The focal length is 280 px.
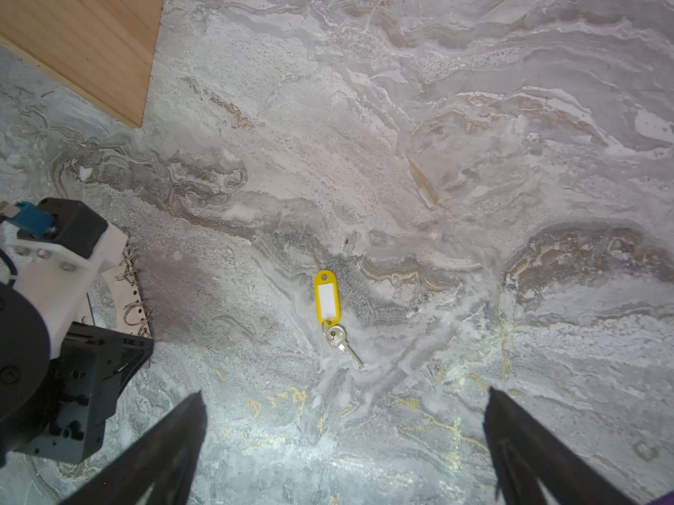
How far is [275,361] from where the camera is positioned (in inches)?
10.56

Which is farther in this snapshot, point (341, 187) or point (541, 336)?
point (341, 187)

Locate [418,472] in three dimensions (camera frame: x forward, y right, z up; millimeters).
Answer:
(229, 65, -164)

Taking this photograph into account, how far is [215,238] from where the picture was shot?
302 millimetres

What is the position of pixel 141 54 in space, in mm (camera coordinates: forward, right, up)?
(345, -237, 225)

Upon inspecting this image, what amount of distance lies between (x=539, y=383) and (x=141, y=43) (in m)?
0.53

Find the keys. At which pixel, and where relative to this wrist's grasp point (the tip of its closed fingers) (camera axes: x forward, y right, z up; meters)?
[326, 301], offset (0.168, -0.010, 0.006)

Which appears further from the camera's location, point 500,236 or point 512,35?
point 512,35

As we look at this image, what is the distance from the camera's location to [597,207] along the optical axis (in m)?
0.23

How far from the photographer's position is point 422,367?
0.783 feet

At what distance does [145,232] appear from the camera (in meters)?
0.32

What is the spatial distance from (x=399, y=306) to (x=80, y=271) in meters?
0.24

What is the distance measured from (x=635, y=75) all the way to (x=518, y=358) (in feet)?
0.81

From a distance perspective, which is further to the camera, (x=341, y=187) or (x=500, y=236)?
(x=341, y=187)

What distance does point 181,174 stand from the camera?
0.33 m

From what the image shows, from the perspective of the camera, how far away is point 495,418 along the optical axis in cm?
8.9

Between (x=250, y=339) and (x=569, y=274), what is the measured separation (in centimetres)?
28.1

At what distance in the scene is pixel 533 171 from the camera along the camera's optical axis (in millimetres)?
241
